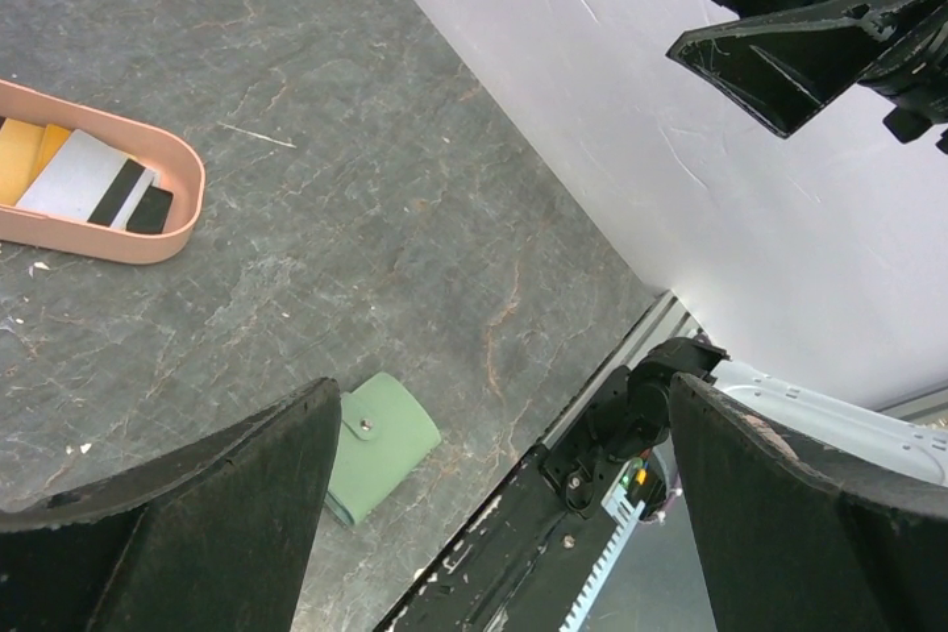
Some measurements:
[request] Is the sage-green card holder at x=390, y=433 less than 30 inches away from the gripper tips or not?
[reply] Yes
